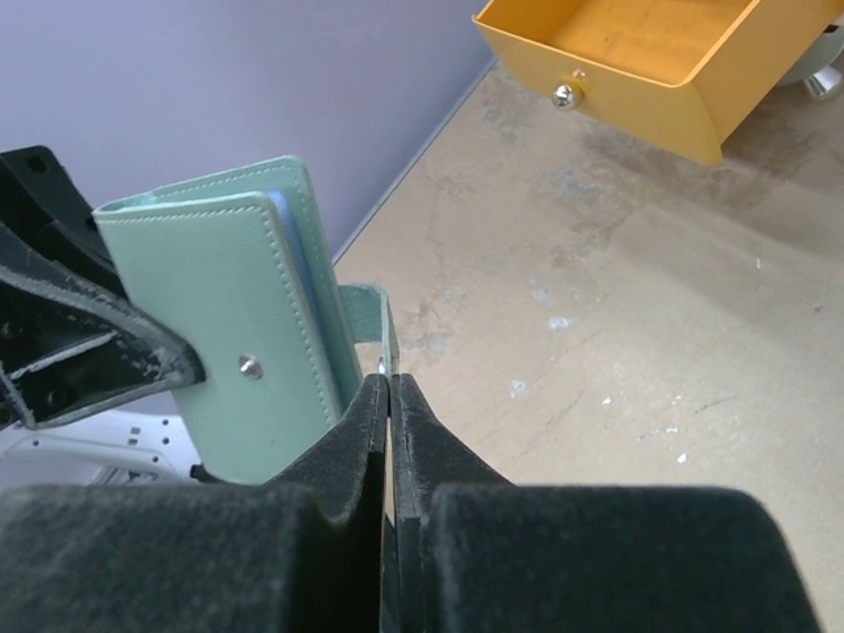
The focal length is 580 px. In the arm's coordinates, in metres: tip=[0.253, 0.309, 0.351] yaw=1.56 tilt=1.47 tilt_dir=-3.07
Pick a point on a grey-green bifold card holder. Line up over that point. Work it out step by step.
Grey-green bifold card holder: pixel (211, 264)
Going straight down, the gripper lands at: (718, 555)
Offset right in the picture ≈ -0.037 m
Offset up in the picture ≈ 0.037 m
Picture right, in the arm's axes = (cos(yaw), sin(yaw)) = (cos(1.56), sin(1.56)) = (0.011, 1.000)
Picture up, in the arm's axes = (-sin(yaw), cos(yaw)) = (-1.000, 0.011)
Move = offset right · picture right + offset up · picture up = -0.037 · (0.011, 1.000) + 0.037 · (-1.000, 0.011) = (-0.037, -0.037) m
Target = tip + move = (0.253, 0.309) + (-0.037, -0.037) = (0.216, 0.272) m
Length of the move = √((-0.037)² + (-0.037)²) = 0.052 m
Already lined up (within 0.02 m)? 0.052 ≥ 0.02, so no
